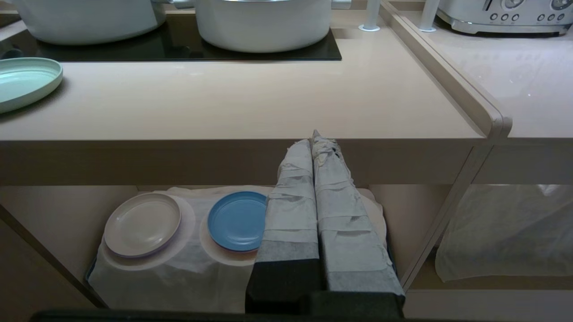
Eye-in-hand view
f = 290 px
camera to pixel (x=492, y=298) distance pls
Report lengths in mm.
753 mm
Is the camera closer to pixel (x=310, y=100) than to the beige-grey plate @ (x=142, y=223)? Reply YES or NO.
YES
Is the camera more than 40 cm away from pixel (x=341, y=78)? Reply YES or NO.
YES
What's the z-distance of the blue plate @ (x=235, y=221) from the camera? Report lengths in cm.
78.3 cm
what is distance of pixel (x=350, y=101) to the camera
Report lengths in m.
0.464 m
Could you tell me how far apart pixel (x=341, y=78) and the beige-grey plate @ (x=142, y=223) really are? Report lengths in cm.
63.5 cm
